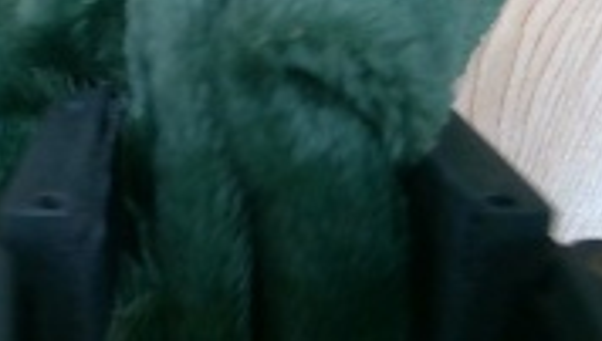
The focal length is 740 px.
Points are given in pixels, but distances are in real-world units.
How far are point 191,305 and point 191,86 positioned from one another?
0.079 ft

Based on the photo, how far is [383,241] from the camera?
0.269 ft

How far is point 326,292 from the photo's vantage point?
0.081 meters

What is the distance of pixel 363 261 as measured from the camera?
0.267ft

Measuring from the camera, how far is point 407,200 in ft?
0.277

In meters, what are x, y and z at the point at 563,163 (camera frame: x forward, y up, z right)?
(0.176, 0.002, 0.057)

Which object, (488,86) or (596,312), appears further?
(488,86)

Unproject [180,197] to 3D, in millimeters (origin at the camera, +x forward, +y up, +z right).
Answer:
(80, -3, -13)

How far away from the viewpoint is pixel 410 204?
0.085 meters

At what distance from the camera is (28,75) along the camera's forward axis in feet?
0.330

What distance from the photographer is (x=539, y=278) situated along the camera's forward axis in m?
0.080

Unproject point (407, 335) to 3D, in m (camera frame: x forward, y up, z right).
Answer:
(0.086, -0.018, 0.011)

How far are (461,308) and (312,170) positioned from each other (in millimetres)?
21

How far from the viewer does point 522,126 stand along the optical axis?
0.176m

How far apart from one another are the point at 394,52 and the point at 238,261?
0.028 metres

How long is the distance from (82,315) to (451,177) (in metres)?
0.040

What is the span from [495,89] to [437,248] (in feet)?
0.339

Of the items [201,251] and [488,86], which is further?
[488,86]

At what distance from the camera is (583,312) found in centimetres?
7.1
